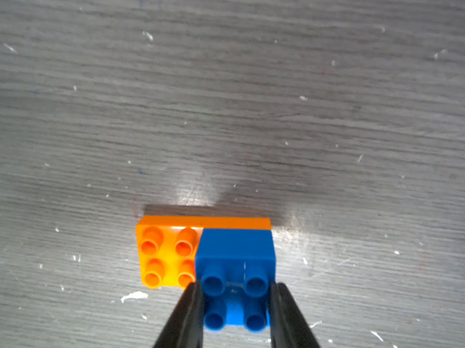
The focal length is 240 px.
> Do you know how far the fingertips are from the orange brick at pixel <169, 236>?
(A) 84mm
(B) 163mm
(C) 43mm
C
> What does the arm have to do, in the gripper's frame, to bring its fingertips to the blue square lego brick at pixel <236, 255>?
4mm left, then 16mm up, then 3mm forward
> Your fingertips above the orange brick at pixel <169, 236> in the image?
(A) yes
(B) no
B
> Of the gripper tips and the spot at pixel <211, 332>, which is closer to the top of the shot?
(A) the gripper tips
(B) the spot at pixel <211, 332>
A
